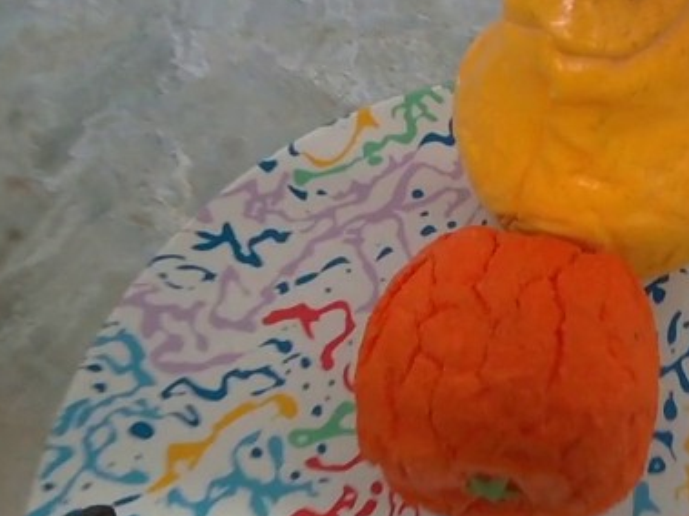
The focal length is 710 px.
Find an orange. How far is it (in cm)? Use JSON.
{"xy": [508, 375], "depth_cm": 11.7}
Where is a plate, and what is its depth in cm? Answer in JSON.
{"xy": [215, 449], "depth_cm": 18.1}
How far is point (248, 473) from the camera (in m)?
0.178
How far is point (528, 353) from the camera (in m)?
0.119
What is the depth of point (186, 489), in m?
0.179
